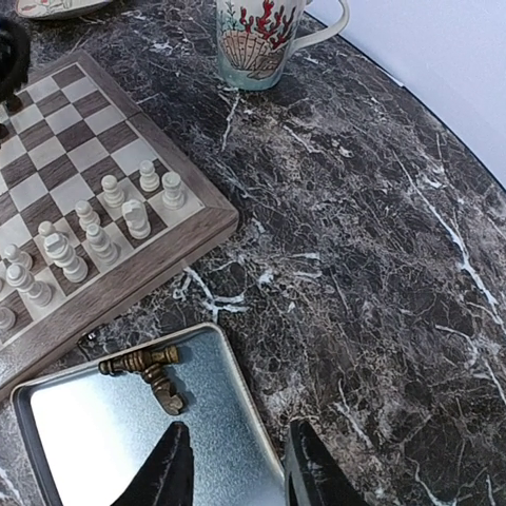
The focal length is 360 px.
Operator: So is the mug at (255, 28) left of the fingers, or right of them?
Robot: Right
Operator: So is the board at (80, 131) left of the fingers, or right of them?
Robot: Left
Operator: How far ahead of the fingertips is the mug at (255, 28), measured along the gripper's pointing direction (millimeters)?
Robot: 295 mm
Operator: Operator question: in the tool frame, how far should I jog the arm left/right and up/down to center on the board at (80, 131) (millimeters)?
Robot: Left by 146 mm, then up by 60 mm
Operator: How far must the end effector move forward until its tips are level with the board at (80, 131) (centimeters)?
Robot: 25.4 cm
